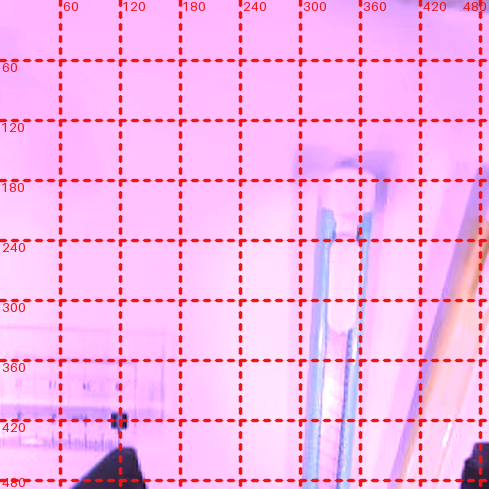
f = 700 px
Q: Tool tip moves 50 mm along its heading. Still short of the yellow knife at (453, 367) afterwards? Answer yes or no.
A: Yes.
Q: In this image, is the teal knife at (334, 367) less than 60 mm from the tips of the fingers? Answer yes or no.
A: No.
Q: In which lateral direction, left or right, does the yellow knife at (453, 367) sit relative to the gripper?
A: Right.
